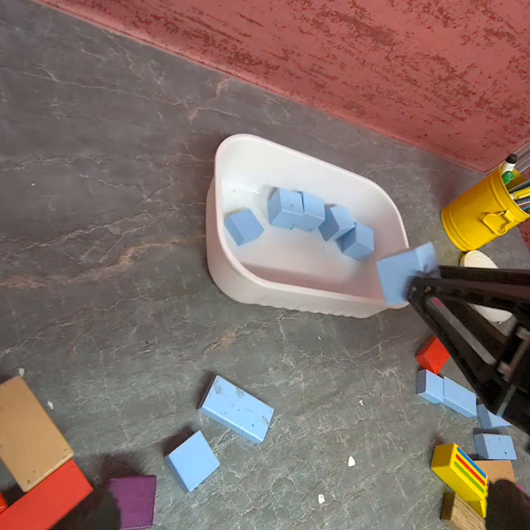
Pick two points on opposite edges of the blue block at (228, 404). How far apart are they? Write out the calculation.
Actual size ≈ 6.0 cm
Edge pixels: (207, 392), (268, 427)
Size in the image = √((268 − 207)² + (427 − 392)²) = 70 px
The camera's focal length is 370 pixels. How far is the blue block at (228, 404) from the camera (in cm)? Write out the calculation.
Distance from the camera = focal length × actual size ÷ size in the image = 370 × 6.0 ÷ 70 = 31.7 cm
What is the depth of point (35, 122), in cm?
33.7
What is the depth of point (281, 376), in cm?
36.9
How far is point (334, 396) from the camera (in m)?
0.393
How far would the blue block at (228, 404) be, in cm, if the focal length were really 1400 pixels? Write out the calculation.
Distance from the camera = focal length × actual size ÷ size in the image = 1400 × 6.0 ÷ 70 = 120.0 cm
